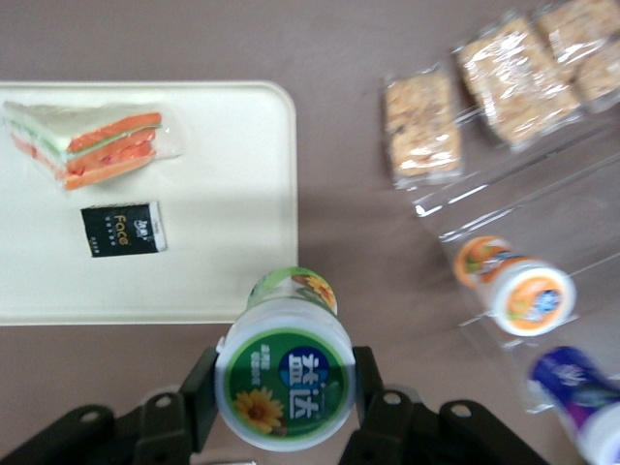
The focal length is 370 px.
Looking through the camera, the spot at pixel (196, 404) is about 11.1 cm away.
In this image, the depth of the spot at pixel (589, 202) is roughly 41.9 cm.
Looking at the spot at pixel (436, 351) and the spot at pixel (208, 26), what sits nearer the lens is the spot at pixel (208, 26).
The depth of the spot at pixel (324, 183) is 41.0 cm.
